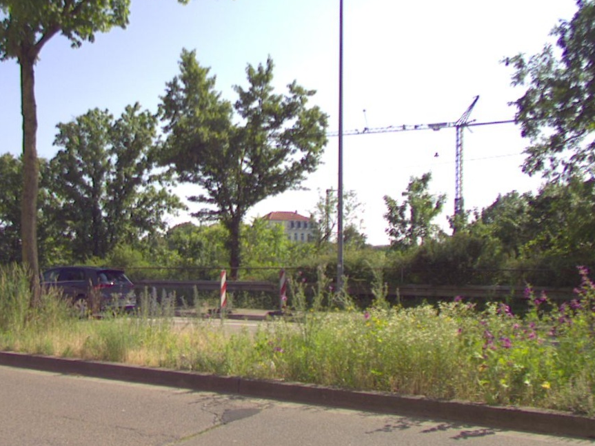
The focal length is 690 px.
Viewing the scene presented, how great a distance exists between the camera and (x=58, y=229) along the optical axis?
27.8m

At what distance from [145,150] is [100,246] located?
4.48 metres

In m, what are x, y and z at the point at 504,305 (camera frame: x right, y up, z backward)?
(5.19, -2.09, -19.23)

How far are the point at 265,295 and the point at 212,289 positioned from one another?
8.93ft

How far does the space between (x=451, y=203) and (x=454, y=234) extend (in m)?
4.03

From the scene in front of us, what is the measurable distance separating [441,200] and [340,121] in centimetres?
571

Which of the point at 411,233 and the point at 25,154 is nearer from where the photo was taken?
the point at 25,154

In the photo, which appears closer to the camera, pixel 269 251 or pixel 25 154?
pixel 25 154

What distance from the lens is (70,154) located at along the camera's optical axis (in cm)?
2742

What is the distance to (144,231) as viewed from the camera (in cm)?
3110

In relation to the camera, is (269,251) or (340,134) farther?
(269,251)

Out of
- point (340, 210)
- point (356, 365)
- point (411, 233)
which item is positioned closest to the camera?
point (356, 365)

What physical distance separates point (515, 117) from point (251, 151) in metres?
7.74

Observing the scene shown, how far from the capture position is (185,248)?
3120 cm

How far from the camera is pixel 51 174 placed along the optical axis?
2877 centimetres

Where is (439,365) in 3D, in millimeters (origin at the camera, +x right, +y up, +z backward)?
(1271, -1289, -6730)

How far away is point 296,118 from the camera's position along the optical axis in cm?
2232

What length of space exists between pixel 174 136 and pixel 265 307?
5957mm

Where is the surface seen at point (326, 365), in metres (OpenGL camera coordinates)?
(0.28, -1.47, -7.50)

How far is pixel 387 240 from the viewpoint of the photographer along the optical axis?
2491cm

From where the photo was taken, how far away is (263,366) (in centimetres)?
886

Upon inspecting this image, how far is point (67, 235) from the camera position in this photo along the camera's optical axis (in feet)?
91.7

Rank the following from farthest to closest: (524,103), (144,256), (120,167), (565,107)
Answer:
(144,256), (120,167), (524,103), (565,107)
